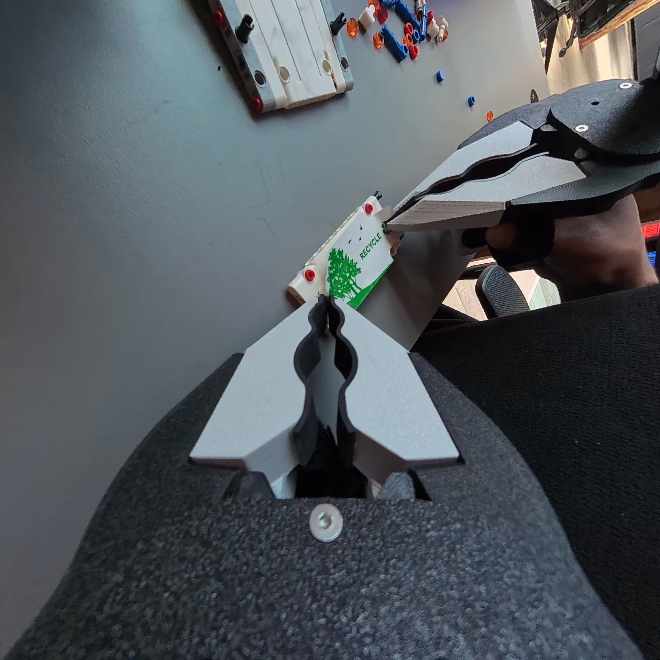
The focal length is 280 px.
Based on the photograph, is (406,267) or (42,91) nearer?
(42,91)

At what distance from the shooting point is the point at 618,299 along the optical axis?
196 mm

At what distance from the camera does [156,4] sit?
0.11m

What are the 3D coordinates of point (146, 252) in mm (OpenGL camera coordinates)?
(-74, 31, -112)

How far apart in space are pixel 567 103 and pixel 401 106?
0.10m

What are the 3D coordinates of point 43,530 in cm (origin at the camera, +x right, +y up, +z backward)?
(-9.6, -6.7, -9.3)

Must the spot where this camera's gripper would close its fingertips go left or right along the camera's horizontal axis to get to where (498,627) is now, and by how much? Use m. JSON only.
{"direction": "right", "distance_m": 0.024}

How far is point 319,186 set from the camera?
0.16 meters

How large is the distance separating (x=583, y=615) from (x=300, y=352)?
0.269ft

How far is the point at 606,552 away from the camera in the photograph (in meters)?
0.12

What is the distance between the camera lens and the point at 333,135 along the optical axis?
16.9 cm

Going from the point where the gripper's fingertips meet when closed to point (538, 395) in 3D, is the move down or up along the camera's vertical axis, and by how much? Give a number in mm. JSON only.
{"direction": "down", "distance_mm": 56}

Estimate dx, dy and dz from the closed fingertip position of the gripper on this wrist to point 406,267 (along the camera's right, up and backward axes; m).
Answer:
(0.059, 0.033, -0.059)

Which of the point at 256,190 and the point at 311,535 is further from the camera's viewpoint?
the point at 256,190

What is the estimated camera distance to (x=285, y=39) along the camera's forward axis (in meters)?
0.14

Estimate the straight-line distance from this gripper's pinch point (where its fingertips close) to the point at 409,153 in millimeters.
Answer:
149

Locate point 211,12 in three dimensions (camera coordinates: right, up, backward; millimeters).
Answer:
(-54, 145, -126)

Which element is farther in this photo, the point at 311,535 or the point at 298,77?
the point at 298,77

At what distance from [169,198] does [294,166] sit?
0.226 feet

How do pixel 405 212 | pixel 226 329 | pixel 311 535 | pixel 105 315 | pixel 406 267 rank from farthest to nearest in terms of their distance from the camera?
pixel 406 267 → pixel 405 212 → pixel 226 329 → pixel 105 315 → pixel 311 535

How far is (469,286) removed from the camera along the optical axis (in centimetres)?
169.3

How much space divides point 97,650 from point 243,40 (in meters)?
0.19

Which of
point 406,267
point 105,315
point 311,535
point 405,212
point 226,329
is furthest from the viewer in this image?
point 406,267

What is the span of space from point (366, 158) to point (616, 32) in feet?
21.76

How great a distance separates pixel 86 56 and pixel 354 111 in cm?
13.8

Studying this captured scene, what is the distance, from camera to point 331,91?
159 mm

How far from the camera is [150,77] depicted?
11.2 cm
